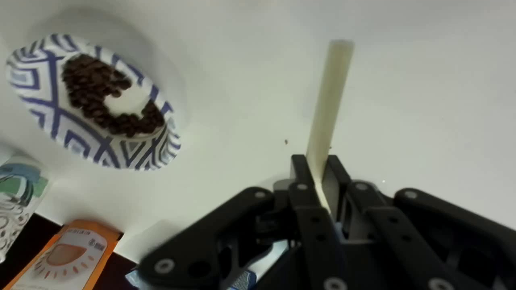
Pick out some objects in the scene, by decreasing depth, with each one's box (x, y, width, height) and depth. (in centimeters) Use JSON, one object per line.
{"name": "orange and white package", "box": [4, 220, 116, 70], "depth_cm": 45.2}
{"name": "coffee bean", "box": [108, 124, 13, 11], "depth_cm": 30.9}
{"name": "coffee bean", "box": [129, 114, 10, 11], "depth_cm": 30.0}
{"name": "coffee bean", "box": [86, 93, 18, 10], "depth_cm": 28.3}
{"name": "coffee bean", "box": [116, 79, 15, 11], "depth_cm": 27.1}
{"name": "coffee bean", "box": [91, 73, 13, 11], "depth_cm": 26.8}
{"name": "blue patterned bowl", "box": [6, 34, 175, 136], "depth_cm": 24.8}

